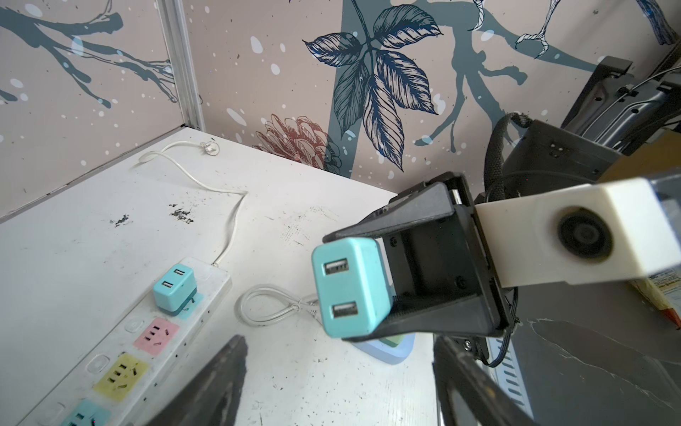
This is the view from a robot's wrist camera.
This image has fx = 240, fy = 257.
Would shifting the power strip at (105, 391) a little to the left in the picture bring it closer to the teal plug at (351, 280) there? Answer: no
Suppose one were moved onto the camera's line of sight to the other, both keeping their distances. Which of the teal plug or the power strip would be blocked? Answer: the power strip
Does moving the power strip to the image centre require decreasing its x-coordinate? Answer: no
